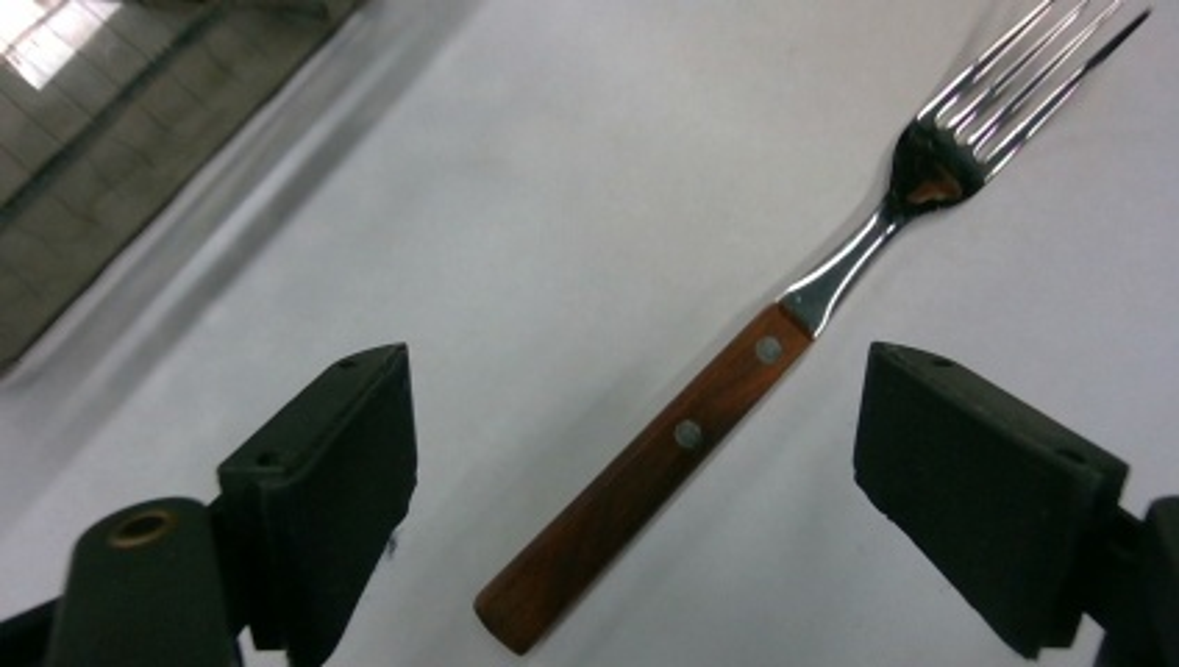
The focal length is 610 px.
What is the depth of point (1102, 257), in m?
0.150
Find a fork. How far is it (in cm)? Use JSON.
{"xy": [963, 137], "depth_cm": 15.4}
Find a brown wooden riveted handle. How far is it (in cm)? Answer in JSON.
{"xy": [543, 582], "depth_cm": 13.3}
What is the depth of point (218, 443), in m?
0.145
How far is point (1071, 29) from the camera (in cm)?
15.8
